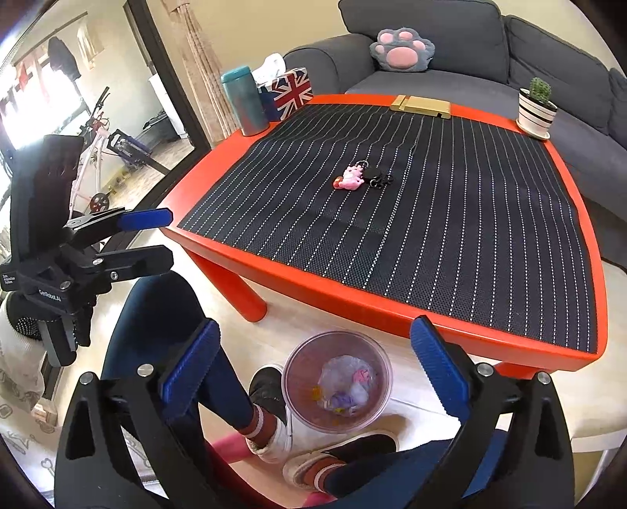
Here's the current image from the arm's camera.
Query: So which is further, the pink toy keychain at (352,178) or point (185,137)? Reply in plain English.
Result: Looking at the pink toy keychain at (352,178) and point (185,137), the one further back is point (185,137).
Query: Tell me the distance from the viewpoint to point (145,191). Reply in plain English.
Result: Looking through the camera, point (145,191) is about 158.8 centimetres away.
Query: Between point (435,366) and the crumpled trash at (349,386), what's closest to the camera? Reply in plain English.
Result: Comparing how far point (435,366) and the crumpled trash at (349,386) are from the camera, the nearer is point (435,366).
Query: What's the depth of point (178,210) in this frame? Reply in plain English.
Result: The depth at point (178,210) is 36.7 centimetres.
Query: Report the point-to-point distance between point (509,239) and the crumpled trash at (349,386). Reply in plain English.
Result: Point (509,239) and the crumpled trash at (349,386) sit about 49.3 centimetres from each other.
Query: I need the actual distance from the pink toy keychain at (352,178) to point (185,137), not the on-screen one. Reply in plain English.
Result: As the crow flies, the pink toy keychain at (352,178) to point (185,137) is 245.9 centimetres.
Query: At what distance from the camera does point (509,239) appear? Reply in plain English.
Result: Relative to the camera, point (509,239) sits at a depth of 19.9 centimetres.
